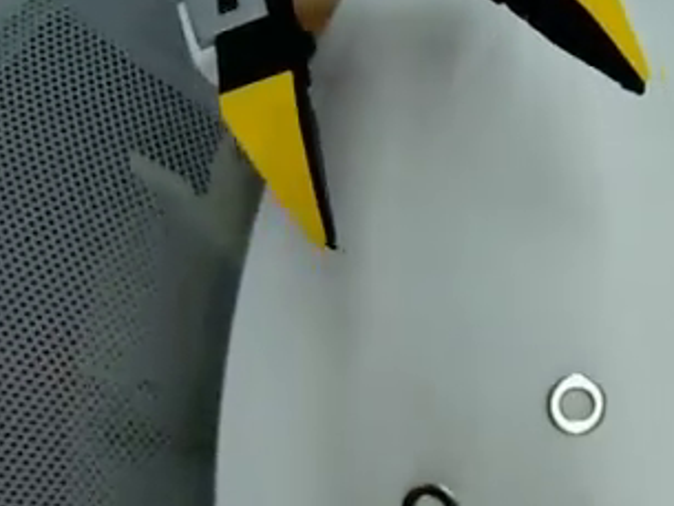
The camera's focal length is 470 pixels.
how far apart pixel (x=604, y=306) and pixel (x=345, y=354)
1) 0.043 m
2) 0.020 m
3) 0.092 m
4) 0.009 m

3

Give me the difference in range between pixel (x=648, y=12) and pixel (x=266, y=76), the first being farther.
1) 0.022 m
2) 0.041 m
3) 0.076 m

3

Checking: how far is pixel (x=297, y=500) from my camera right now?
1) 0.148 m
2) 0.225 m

1

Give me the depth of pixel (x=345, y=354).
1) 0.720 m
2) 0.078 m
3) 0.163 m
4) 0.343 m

3

